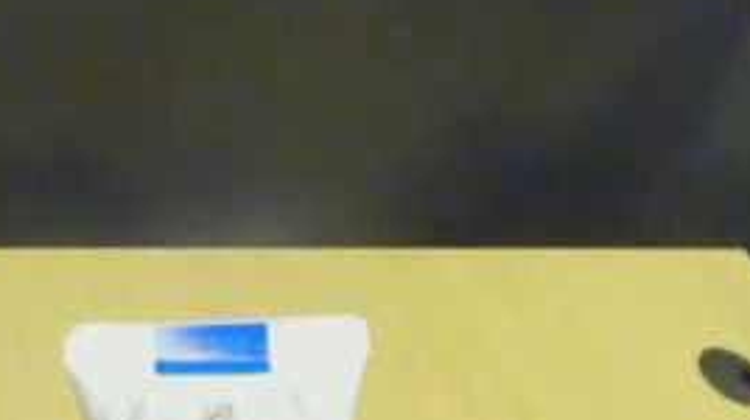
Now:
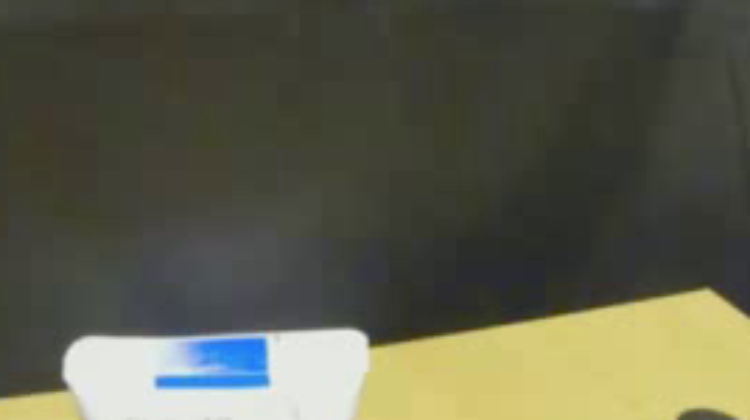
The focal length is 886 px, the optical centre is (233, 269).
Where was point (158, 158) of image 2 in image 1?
[278, 59]
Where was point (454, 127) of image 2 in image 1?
[542, 68]
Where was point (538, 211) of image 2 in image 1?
[603, 156]
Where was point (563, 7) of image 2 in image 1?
out of view
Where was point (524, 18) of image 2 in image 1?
out of view
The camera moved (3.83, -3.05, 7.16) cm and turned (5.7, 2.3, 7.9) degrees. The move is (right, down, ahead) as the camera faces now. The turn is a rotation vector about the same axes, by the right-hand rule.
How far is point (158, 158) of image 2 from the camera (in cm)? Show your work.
In image 1: (278, 59)
Lens distortion: too large to triangulate
Depth ≈ 60.1 cm
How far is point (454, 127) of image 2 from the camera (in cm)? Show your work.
In image 1: (542, 68)
Lens distortion: too large to triangulate
Depth ≈ 65.4 cm
